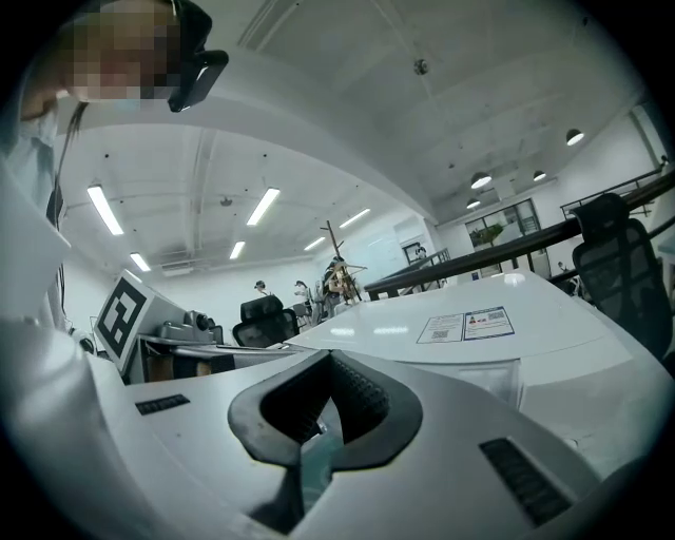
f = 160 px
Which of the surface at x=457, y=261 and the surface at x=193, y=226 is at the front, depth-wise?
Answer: The surface at x=457, y=261
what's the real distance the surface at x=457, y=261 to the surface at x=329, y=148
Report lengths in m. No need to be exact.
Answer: 1.24 meters
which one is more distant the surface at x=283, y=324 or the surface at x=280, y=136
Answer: The surface at x=283, y=324
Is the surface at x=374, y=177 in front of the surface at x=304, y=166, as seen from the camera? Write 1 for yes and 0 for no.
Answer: 1
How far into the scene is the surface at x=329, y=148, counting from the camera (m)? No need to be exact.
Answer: 1.13 meters
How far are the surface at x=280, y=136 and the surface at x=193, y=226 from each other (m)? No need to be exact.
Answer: 3.40 meters
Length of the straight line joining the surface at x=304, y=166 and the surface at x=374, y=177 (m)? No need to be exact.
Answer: 1.78 meters
